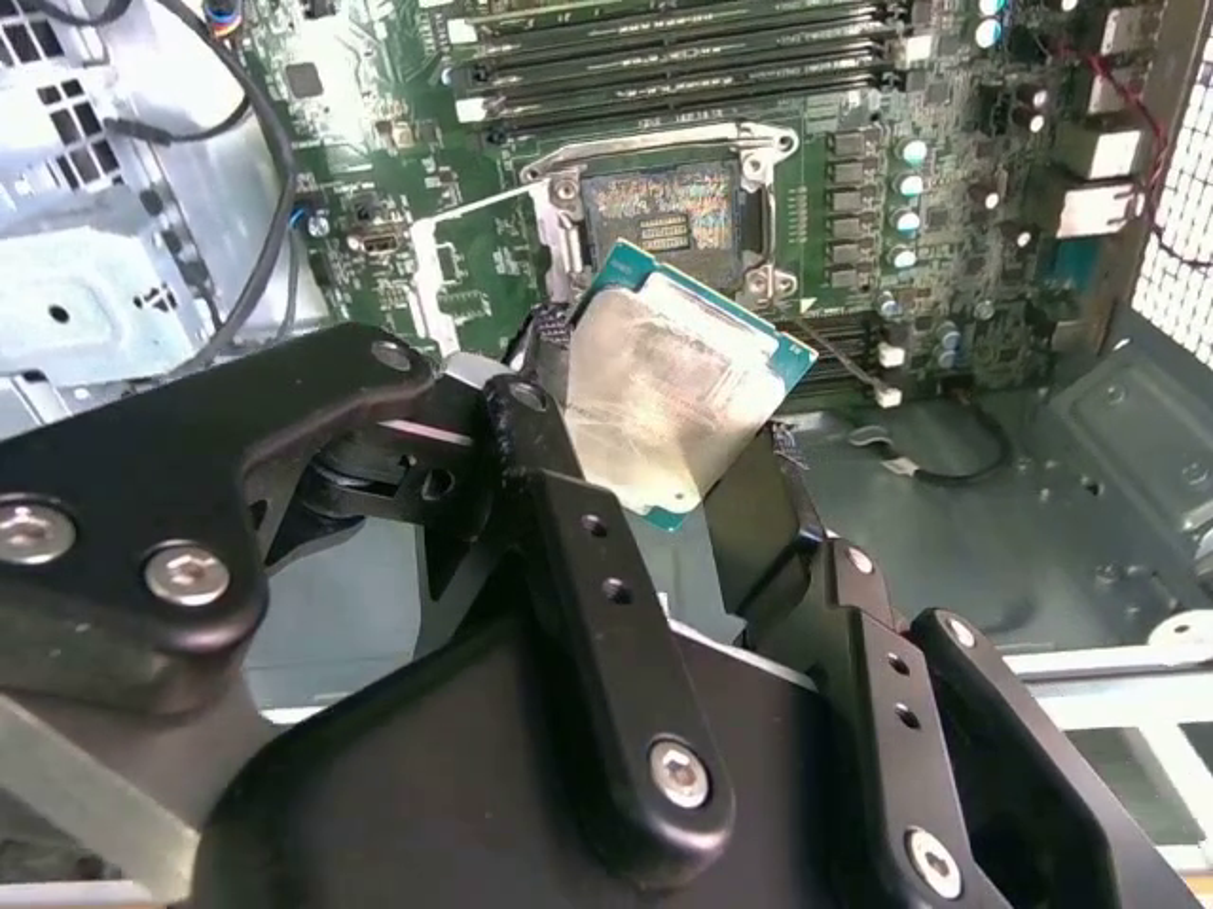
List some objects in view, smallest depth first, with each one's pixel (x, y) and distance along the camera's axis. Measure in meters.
red wire: [1096, 65]; 0.241 m
black RAM slot: [673, 59]; 0.257 m
black RAM slot: [738, 103]; 0.265 m
black cable: [127, 127]; 0.278 m
green computer motherboard: [929, 188]; 0.281 m
metal CPU socket: [687, 216]; 0.287 m
black cable: [867, 436]; 0.321 m
black cable: [287, 324]; 0.334 m

